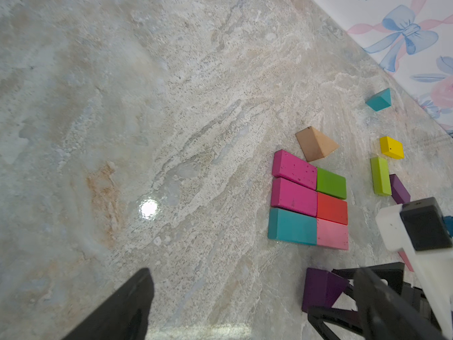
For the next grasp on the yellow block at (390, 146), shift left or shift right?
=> Right.
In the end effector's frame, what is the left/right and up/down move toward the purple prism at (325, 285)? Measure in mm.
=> Right: 74 mm / down: 137 mm.
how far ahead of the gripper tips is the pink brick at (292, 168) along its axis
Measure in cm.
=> 16.2 cm.
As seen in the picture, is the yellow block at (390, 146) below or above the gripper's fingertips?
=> Above.
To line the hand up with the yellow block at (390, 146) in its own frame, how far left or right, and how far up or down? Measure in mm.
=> Right: 258 mm / down: 101 mm.
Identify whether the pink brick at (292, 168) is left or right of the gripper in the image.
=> Right.
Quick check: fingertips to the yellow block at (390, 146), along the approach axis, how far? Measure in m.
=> 0.321 m.
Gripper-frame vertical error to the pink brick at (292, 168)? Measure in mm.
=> Down: 50 mm.
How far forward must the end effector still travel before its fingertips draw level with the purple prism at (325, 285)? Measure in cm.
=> 8.6 cm.
